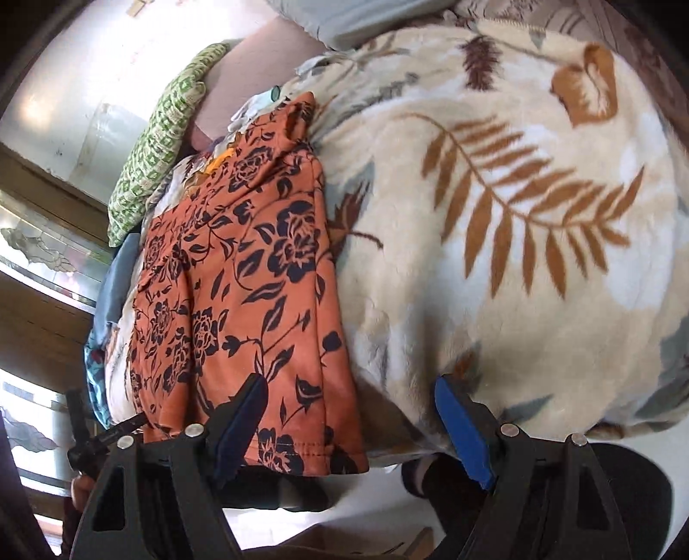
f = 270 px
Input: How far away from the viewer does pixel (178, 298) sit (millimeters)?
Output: The depth is 281 millimeters.
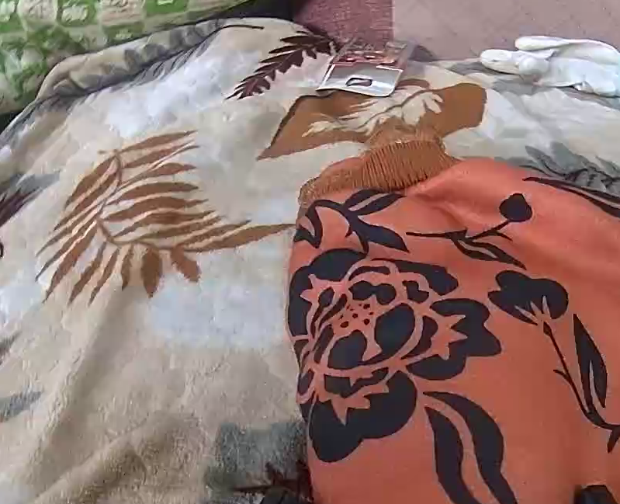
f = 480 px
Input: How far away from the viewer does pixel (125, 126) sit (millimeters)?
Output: The depth is 356 millimeters.
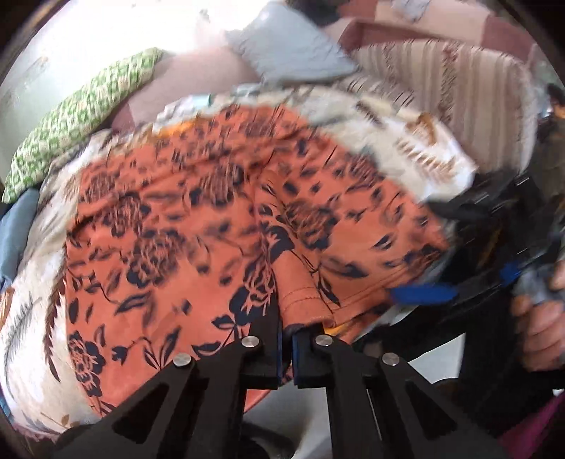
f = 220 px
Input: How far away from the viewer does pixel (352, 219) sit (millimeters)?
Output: The depth is 227 millimeters.
